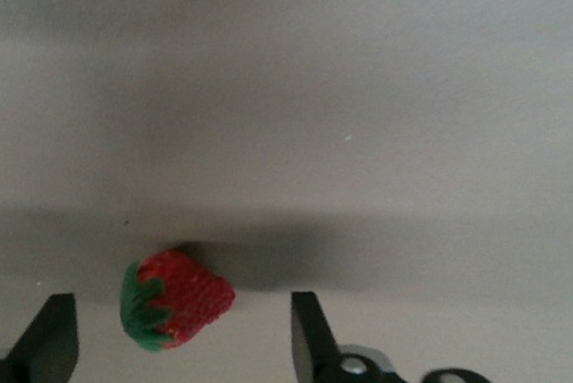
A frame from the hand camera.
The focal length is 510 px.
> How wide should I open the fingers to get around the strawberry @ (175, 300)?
3.2 centimetres
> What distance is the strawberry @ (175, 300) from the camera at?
15.6 centimetres
